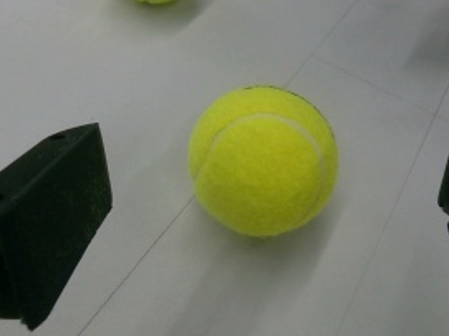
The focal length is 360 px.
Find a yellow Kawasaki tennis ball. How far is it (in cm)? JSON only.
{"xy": [262, 148], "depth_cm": 13.1}
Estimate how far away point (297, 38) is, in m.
0.26
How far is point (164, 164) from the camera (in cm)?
19.4
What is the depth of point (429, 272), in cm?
17.5
